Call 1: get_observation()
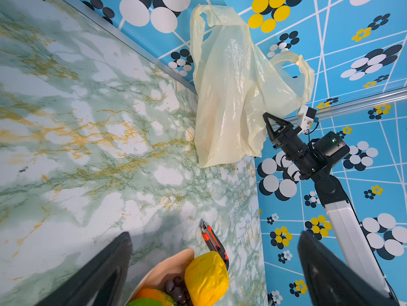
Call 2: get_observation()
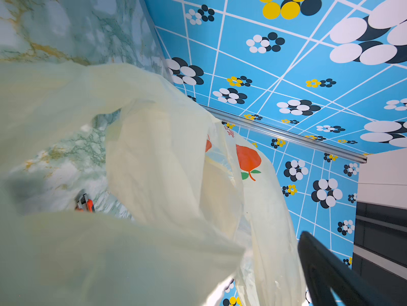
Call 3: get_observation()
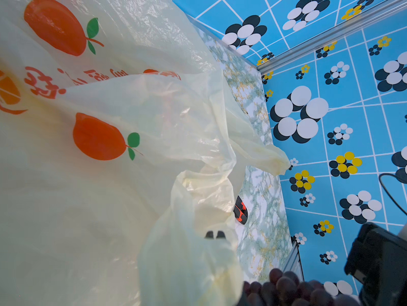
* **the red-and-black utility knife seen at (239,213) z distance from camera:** 42.7 cm.
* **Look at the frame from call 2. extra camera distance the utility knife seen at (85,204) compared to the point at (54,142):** 9.6 cm.
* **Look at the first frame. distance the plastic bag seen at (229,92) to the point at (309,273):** 34.6 cm.
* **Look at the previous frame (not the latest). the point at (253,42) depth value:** 38.6 cm.
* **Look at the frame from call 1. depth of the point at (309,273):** 8.5 cm.
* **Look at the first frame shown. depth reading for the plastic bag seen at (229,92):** 37.8 cm.
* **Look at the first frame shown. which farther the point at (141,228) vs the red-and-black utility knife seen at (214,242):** The red-and-black utility knife seen at (214,242).
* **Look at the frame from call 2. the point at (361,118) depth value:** 52.2 cm.
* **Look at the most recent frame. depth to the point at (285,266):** 61.8 cm.
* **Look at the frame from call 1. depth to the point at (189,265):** 33.4 cm.
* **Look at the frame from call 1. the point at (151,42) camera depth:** 40.5 cm.
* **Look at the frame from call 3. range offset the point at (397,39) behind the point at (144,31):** 30.2 cm.
